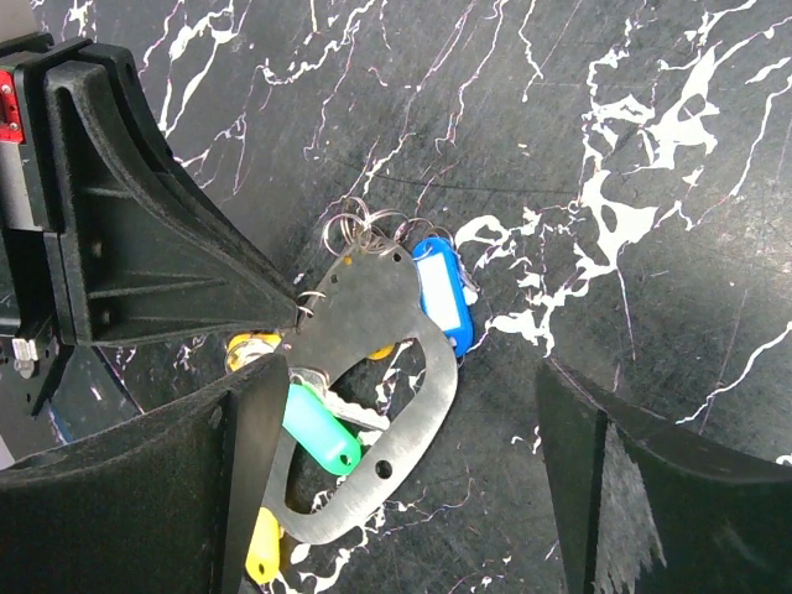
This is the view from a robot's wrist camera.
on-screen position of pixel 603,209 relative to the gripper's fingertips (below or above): above
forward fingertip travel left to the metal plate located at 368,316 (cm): 6.4
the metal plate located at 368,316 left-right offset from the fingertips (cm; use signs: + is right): -2.1
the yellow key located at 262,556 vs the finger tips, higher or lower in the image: lower
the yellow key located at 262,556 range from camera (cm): 25.9
